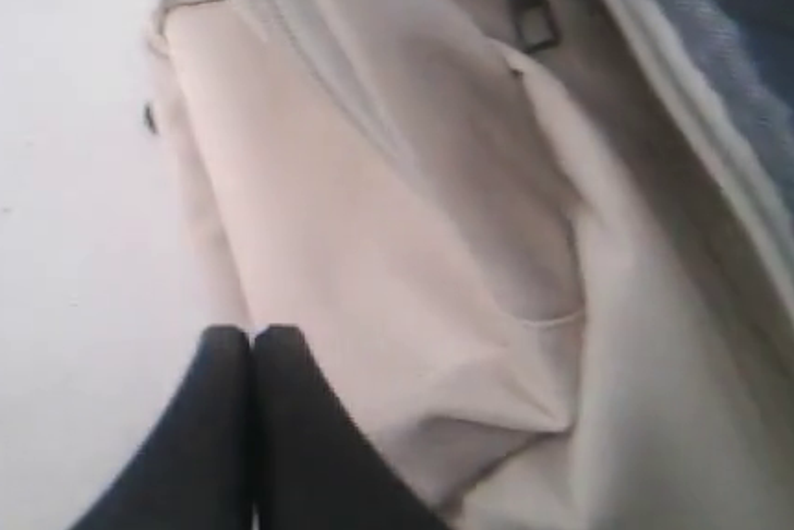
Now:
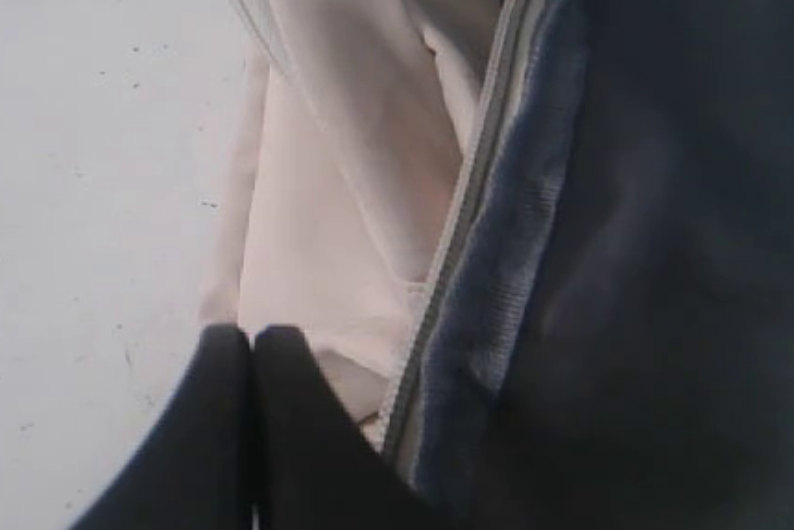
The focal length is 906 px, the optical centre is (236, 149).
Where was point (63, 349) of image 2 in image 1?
out of view
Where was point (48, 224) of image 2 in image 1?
out of view
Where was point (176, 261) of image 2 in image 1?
out of view
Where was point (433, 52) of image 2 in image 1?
moved
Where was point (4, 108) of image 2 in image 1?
out of view
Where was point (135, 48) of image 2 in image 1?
out of view
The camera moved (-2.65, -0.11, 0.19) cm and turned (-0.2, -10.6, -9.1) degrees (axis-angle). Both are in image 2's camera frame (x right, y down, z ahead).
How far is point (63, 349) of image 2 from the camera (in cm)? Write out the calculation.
Same point in image 1: out of view, so can't triangulate
Depth ≈ 27.7 cm
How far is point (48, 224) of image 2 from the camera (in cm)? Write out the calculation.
Same point in image 1: out of view, so can't triangulate
Depth ≈ 31.8 cm
